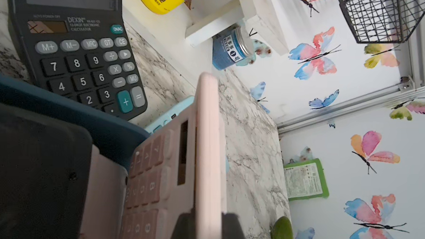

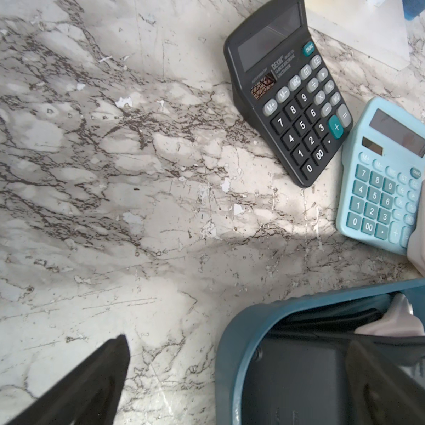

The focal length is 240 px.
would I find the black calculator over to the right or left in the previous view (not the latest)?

left

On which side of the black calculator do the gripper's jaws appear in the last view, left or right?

left

